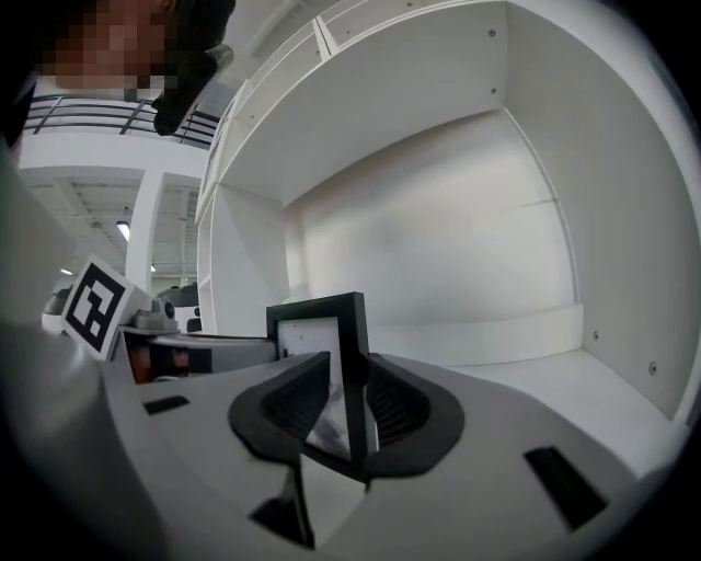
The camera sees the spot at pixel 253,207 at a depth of 0.430 m.
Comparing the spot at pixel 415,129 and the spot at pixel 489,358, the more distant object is the spot at pixel 415,129.
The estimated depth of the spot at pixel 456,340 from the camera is 0.261 m.
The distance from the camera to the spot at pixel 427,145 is 0.317 m.
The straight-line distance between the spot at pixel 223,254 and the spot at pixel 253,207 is 0.172 m.
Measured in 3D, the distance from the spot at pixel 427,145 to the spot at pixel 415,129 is 0.050 m.
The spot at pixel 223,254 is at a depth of 0.350 m.
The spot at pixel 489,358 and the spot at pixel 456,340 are 0.070 m apart.
